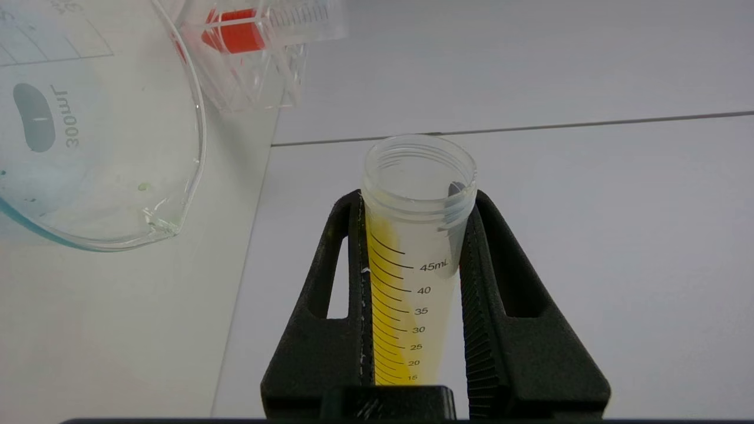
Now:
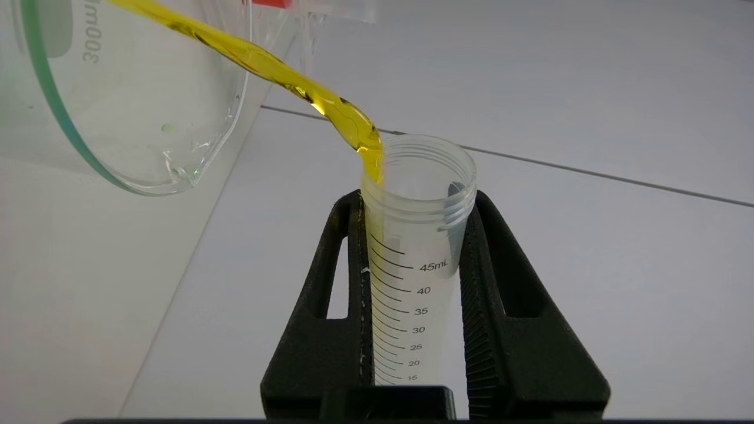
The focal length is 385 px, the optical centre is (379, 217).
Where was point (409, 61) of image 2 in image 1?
[400, 64]
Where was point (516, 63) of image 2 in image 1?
[506, 35]
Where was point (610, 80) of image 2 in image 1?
[609, 23]
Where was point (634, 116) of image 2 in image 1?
[644, 53]
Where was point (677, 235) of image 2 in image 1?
[723, 162]
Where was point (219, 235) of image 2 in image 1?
[257, 271]
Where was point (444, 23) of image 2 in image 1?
[426, 18]
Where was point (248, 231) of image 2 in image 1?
[282, 261]
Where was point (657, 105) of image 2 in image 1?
[667, 33]
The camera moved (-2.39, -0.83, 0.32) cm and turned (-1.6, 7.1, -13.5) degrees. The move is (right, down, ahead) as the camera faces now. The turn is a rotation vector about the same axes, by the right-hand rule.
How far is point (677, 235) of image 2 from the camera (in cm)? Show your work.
Same point in image 1: (723, 162)
Lens distortion: small
With the camera's turn undone = (723, 162) rotated by (1.6, -7.1, 13.5) degrees = (650, 226)
Parallax in x = 650 − 677 = -27 px
Pixels from centre = 650 − 379 = 271 px
Depth = (focal length × move right − pixels from centre × move ahead) / parallax = (385 × (-2.39) − 271 × 0.32) / (-27) = (-920.15 − 86.72) / (-27) = -1006.87 / (-27) = 37.3 cm
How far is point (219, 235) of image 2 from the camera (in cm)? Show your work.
Same point in image 1: (257, 271)
Lens distortion: small
With the camera's turn undone = (257, 271) rotated by (1.6, -7.1, 13.5) degrees = (194, 225)
Parallax in x = 194 − 219 = -25 px
Pixels from centre = 194 − 379 = -185 px
Depth = (focal length × move right − pixels from centre × move ahead) / parallax = (385 × (-2.39) − (-185) × 0.32) / (-25) = (-920.15 − (-59.2)) / (-25) = -860.95 / (-25) = 34.4 cm
